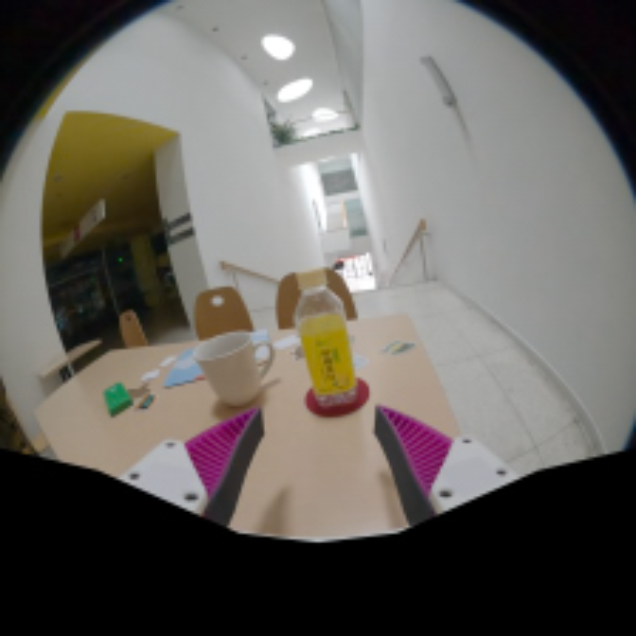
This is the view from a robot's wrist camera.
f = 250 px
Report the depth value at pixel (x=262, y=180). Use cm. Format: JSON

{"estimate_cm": 525.5}

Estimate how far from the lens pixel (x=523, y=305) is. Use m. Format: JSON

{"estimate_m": 1.348}

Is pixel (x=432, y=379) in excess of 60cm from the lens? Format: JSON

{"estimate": false}

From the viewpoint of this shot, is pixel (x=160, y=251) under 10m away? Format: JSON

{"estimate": true}

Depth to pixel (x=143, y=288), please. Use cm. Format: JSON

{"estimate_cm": 616.9}

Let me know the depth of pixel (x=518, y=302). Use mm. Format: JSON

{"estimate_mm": 1429}

